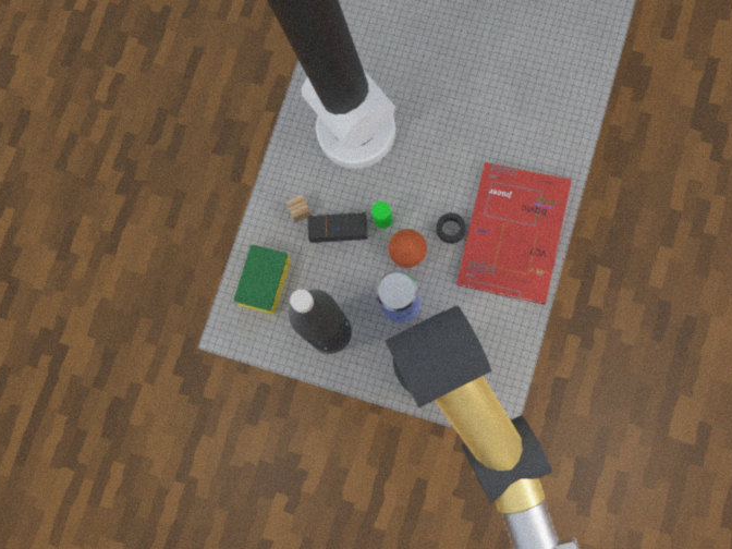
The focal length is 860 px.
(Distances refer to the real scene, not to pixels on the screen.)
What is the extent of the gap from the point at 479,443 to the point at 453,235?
0.429m

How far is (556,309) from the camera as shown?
2.136 metres

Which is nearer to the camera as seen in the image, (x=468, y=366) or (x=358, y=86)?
(x=468, y=366)

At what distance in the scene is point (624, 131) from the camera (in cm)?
221.7

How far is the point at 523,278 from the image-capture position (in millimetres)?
1452

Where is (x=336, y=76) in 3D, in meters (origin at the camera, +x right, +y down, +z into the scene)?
(-0.043, -0.282, 1.225)

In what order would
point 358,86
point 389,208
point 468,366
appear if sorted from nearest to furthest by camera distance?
point 468,366, point 358,86, point 389,208

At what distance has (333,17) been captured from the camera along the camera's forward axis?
108.8cm

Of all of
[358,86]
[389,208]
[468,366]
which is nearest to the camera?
[468,366]

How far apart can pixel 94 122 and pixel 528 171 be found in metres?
1.374

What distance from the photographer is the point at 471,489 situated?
6.771ft

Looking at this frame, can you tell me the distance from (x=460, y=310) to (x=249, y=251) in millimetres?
546

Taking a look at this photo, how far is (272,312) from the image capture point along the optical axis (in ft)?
4.840

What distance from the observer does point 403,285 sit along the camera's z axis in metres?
1.360

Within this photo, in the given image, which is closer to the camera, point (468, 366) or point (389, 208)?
point (468, 366)

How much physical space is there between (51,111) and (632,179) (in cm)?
157.9

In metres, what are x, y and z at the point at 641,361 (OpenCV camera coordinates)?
(0.669, 0.211, 2.091)

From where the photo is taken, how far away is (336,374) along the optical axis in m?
1.463

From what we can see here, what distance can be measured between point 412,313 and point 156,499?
1052 mm

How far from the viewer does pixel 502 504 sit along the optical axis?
1249mm

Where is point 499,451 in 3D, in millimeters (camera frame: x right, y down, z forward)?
(184, 245, 1186)

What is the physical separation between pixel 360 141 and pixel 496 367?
1.451 feet
